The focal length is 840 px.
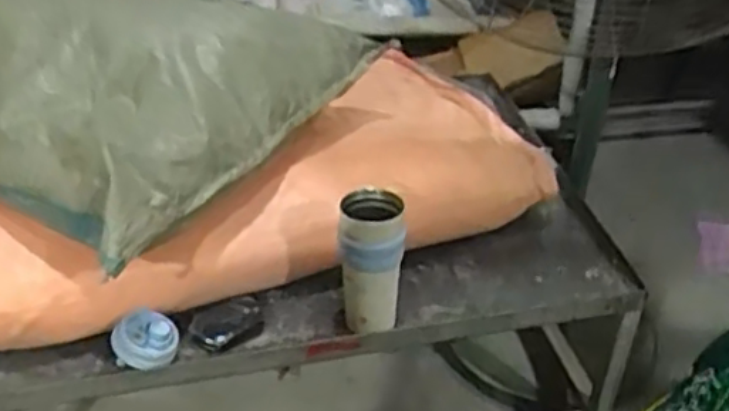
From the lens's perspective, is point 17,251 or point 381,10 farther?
point 381,10

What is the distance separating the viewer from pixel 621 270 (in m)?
1.243

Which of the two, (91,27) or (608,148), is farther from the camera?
(608,148)

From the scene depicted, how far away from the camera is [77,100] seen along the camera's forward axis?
107.0 cm

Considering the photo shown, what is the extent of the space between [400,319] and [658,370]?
657mm

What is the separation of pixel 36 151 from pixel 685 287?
112.1 centimetres

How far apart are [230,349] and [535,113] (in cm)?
99.7

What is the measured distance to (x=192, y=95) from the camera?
1.091m

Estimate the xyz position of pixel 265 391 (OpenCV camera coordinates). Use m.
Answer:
(-0.173, 0.323, 1.440)

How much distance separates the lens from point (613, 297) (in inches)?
45.77

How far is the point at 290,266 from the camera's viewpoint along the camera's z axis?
1.142 metres

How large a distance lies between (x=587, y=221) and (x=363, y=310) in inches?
15.58

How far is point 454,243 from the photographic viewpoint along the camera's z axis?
1.346 m

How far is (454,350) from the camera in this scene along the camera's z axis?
59.15 inches

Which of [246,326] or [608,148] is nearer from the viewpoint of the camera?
[246,326]

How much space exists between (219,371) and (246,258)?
6.25 inches

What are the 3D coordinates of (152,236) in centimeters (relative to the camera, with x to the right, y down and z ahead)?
(-25.8, 3.8, 102.5)

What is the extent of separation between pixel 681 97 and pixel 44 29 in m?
1.506

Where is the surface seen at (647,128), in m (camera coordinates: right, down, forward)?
(0.723, -0.195, 2.149)

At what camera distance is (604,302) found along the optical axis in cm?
115.5

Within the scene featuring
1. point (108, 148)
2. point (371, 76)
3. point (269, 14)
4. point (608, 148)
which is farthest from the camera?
point (608, 148)

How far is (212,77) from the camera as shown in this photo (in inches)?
43.66

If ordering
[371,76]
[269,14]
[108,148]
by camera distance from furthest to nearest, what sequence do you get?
[371,76], [269,14], [108,148]
